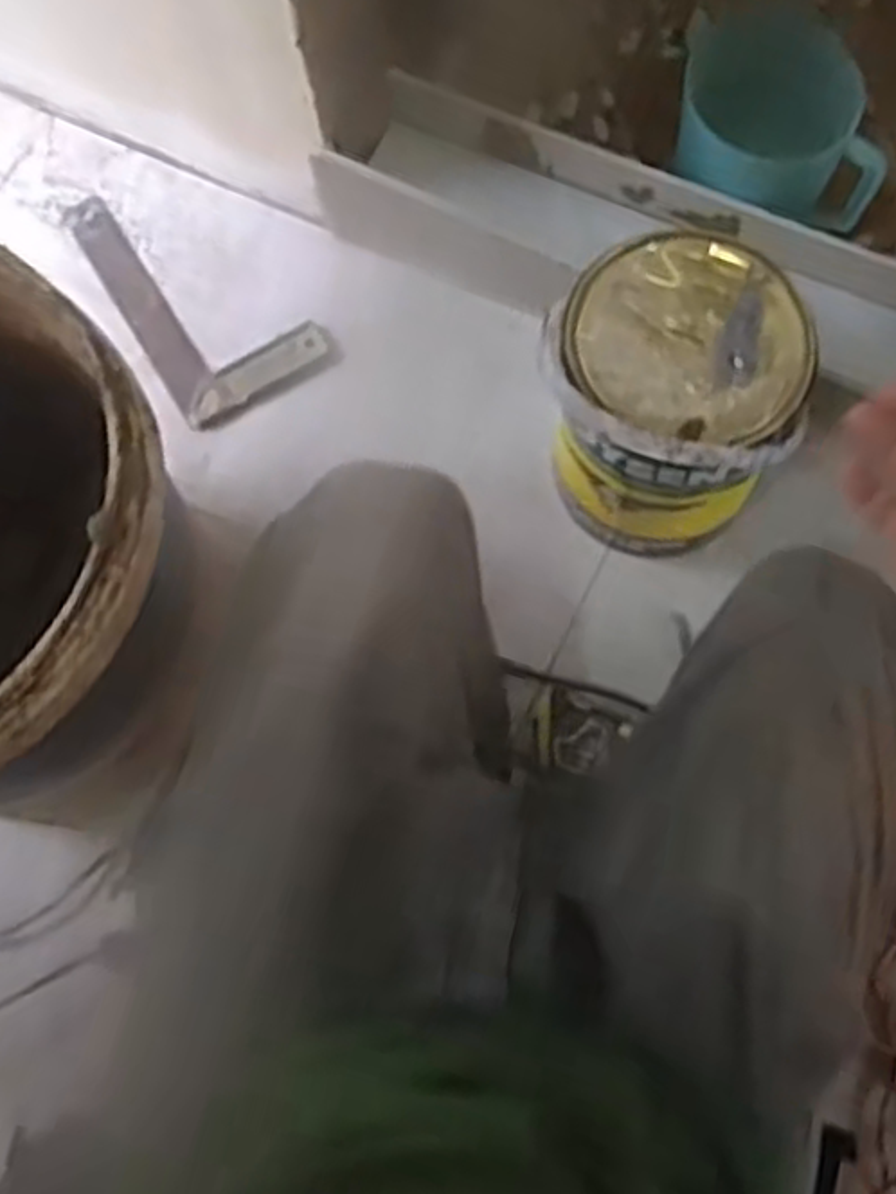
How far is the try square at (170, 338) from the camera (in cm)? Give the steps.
Endpoints: (86, 196), (226, 421)
Real size ≈ 22.0 cm
Apparent size = √((226 - 86)² + (421 - 196)²) = 265 px
Focal length ≈ 1130 px
Depth = focal length × real size / apparent size = 1130 × 22.0 / 265 = 93.8 cm
